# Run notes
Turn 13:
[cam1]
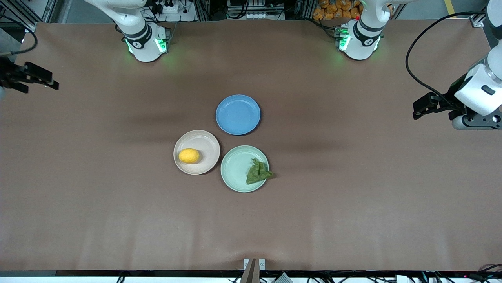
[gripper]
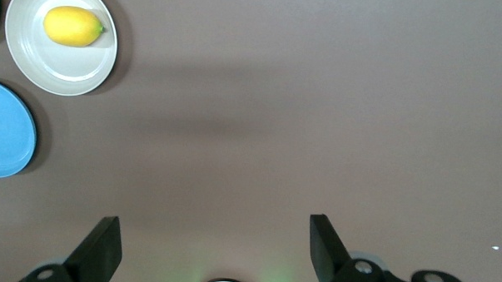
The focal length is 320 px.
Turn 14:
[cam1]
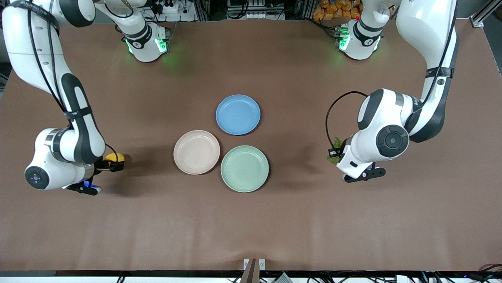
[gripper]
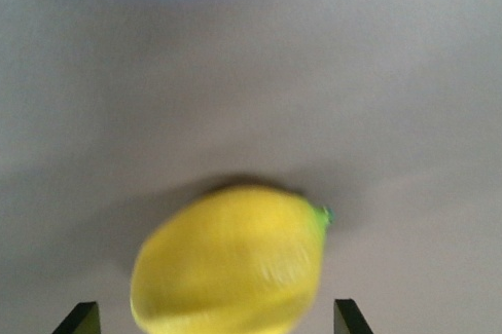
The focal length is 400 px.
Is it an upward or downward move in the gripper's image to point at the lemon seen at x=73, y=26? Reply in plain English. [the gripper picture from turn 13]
The gripper should go up.
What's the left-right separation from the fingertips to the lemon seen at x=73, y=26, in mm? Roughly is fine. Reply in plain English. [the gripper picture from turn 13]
I'd say 238 millimeters left.
